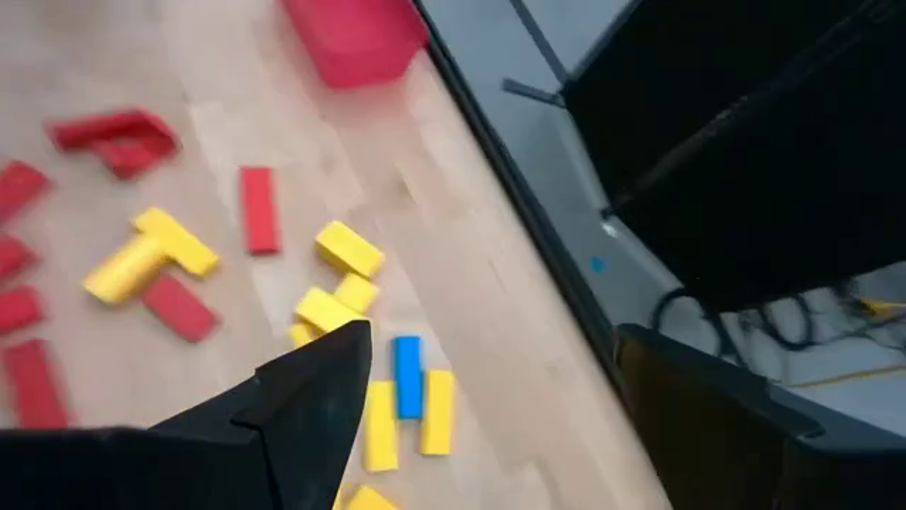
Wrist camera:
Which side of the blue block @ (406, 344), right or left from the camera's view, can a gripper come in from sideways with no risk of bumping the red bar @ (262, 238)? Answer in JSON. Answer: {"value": "right"}
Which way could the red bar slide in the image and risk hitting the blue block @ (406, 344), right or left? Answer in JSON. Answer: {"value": "right"}
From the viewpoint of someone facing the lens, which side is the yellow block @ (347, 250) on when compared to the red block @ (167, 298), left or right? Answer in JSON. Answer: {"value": "left"}
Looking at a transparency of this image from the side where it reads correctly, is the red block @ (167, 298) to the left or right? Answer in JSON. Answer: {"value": "left"}
